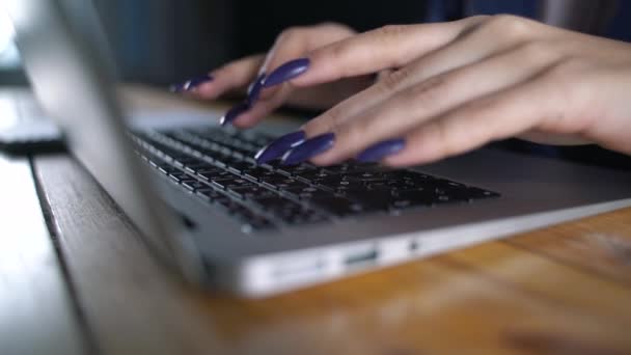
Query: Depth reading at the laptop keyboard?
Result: 348 mm
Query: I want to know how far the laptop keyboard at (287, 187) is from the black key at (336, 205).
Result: 37 mm
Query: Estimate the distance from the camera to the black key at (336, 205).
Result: 317 mm
